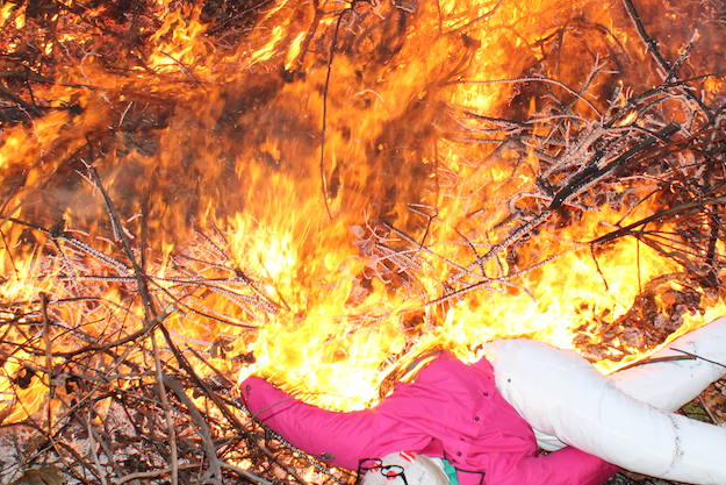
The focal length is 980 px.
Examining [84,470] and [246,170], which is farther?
[246,170]

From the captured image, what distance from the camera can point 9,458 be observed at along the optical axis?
399 centimetres

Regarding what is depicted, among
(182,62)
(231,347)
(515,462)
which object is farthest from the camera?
(182,62)

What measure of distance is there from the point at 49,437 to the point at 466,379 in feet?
5.23

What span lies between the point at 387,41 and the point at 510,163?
92 cm

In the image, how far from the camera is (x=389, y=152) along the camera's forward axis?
4.69m

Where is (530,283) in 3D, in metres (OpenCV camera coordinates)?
(0.75, 0.17, 4.39)

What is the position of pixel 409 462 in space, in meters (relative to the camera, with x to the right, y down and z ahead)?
(0.15, 0.72, 3.32)

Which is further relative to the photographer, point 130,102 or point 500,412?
point 130,102

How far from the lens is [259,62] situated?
5.04 meters

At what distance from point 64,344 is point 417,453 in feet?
5.36

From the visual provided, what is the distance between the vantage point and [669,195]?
176 inches

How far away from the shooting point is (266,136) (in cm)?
468

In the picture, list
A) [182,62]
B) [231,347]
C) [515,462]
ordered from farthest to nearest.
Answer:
[182,62]
[231,347]
[515,462]

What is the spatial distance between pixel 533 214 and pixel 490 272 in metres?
0.33

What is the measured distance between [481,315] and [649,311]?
2.47 ft

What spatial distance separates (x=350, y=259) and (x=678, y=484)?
5.34ft

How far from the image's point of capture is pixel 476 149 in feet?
15.5

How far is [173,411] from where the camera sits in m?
3.92

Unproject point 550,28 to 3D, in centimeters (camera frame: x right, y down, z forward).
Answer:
(101, -115, 516)

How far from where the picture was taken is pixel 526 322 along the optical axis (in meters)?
4.31

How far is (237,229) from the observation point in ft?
15.0

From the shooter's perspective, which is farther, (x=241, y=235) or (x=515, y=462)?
(x=241, y=235)
